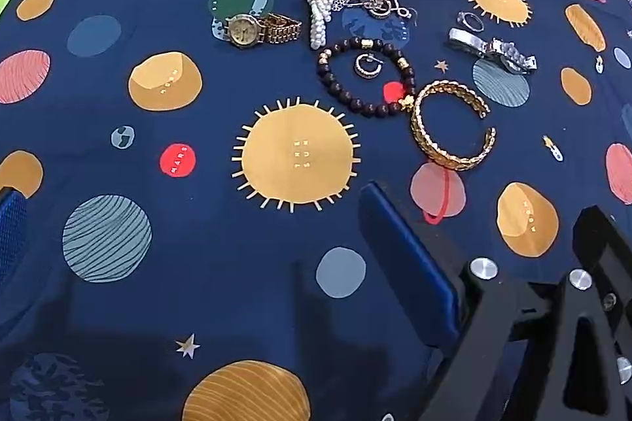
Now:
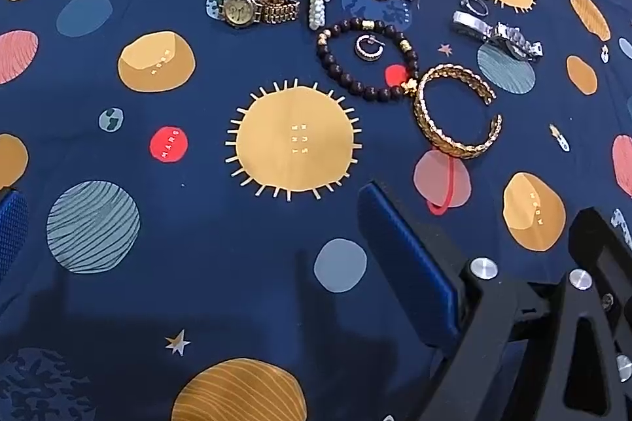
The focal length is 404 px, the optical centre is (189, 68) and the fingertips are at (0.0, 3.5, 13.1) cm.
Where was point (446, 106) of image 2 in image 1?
[441, 120]
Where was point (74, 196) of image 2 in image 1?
[88, 209]
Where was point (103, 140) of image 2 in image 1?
[115, 157]
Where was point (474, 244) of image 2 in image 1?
[468, 251]
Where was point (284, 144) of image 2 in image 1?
[287, 159]
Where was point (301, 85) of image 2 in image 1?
[303, 103]
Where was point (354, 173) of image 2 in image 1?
[353, 186]
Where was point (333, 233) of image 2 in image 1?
[334, 242]
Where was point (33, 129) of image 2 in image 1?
[46, 146]
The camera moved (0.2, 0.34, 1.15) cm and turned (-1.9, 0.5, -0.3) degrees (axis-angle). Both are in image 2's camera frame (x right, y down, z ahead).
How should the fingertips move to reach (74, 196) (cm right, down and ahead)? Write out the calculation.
Match in image 1: (88, 209)
Lens distortion: small
Corrected for the turn = (88, 209) rotated by (1.9, -0.5, 0.3) degrees = (85, 194)
Parallax in x = 85 - 74 = 11 px
Pixels from centre = 85 - 189 = -104 px
Depth = (focal length × move right - pixels from centre × move ahead) / parallax = (404 × 0.2 - (-104) × 1.15) / 11 = (80.8 - (-119.6)) / 11 = 200.4 / 11 = 18.2 cm
Right of the camera ≈ -5.6 cm
Down from the camera ≈ 6.2 cm
Offset = (right, down, depth) - fingertips = (-5.6, 6.2, 18.2) - (0.0, 3.5, 13.1) = (-5.6, 2.7, 5.1) cm
Between the fingers? no
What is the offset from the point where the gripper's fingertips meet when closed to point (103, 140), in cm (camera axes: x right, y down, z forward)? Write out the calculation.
Match in image 1: (115, 157)
Lens distortion: small
Corrected for the turn = (115, 157) rotated by (1.9, -0.5, 0.3) degrees = (111, 143)
Parallax in x = 111 - 103 = 8 px, too small to triangulate
Estimated depth ≈ 20.9 cm
Right of the camera ≈ -4.6 cm
Down from the camera ≈ 3.9 cm
Offset = (right, down, depth) - fingertips = (-4.6, 3.9, 20.9) - (0.0, 3.5, 13.1) = (-4.6, 0.4, 7.8) cm
Between the fingers? no
